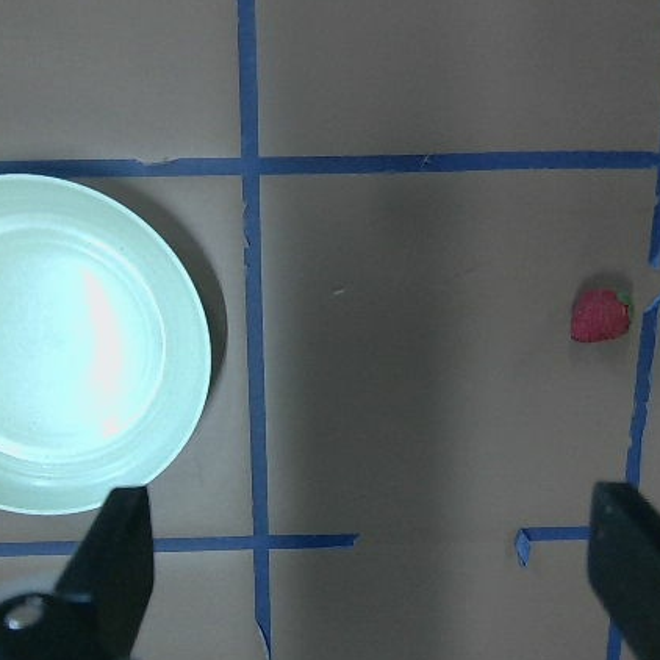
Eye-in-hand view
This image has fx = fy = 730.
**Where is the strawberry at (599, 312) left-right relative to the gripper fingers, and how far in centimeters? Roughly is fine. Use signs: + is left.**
-14

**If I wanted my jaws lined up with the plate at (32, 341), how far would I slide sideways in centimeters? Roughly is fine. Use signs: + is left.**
+19

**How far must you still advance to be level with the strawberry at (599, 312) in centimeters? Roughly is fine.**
27

